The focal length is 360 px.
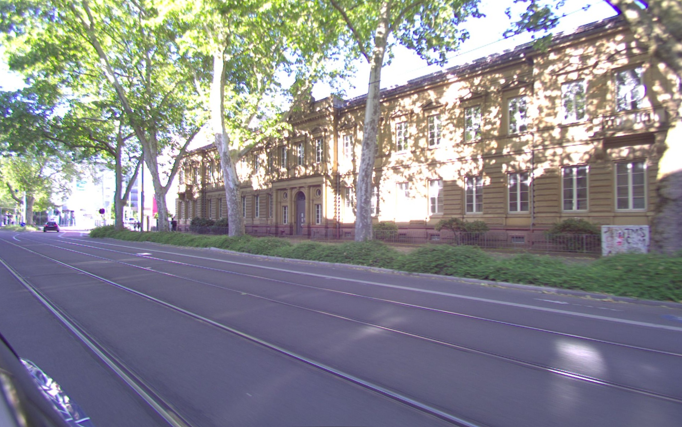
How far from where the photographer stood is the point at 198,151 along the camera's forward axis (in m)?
43.6

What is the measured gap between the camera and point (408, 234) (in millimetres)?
24235

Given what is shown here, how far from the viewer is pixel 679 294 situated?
6.86m

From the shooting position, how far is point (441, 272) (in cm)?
1035

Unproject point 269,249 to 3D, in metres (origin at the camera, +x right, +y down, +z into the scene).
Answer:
(-3.34, 1.64, 16.43)

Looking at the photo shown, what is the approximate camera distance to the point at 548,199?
1836 cm

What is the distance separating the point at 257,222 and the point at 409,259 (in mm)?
27609

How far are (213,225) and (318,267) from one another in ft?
85.6

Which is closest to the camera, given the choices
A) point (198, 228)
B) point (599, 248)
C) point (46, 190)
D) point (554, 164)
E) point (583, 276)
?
point (583, 276)

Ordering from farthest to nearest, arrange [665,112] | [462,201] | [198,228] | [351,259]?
[198,228] > [462,201] > [665,112] > [351,259]

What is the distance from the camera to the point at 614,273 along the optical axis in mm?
7821

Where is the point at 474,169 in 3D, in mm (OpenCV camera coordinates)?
(7971, -2562, 21375)

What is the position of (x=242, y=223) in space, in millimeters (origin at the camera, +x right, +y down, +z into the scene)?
(-5443, 523, 19446)

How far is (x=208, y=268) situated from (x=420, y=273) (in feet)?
22.4

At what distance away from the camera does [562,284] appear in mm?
8192

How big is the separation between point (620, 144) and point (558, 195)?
328 centimetres

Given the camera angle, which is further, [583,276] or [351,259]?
[351,259]

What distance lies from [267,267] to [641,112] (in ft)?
55.8

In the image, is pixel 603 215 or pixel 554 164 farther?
pixel 554 164

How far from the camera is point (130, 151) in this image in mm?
37919

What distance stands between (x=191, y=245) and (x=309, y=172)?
12.0m

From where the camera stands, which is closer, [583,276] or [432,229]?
[583,276]

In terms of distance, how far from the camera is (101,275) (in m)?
9.75
